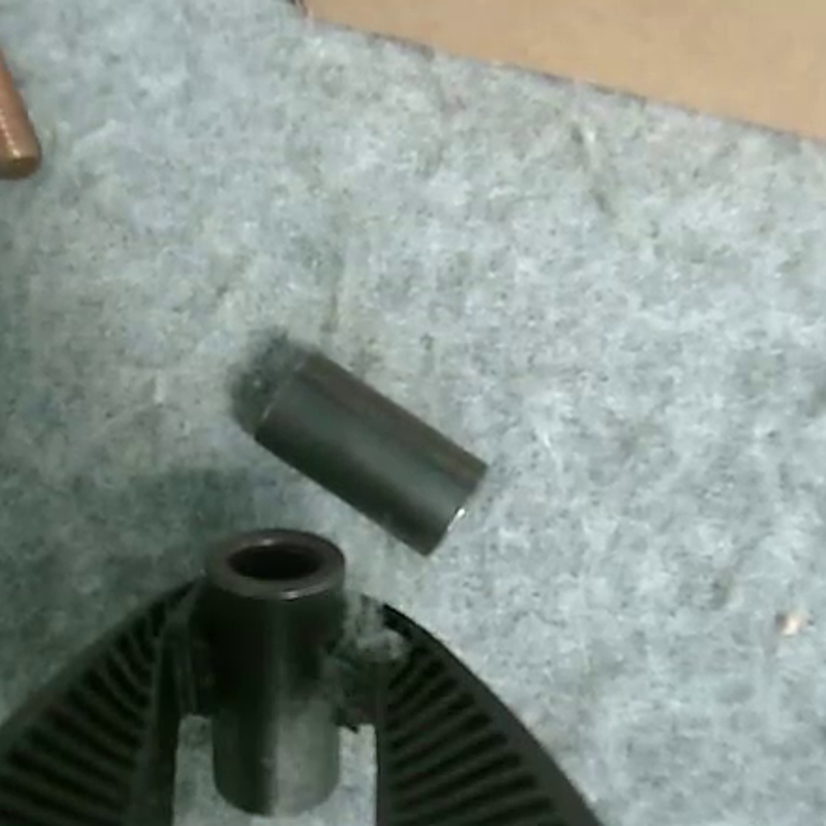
What's the overall length of the dark matte cylindrical metal sleeve at (349,439)? approximately 33 mm
Width across the dark matte cylindrical metal sleeve at (349,439), please. approximately 16 mm
Find the depth of the cardboard box. approximately 144 mm
What's the z-distance of the dark matte cylindrical metal sleeve at (349,439) from the camera? approximately 125 mm
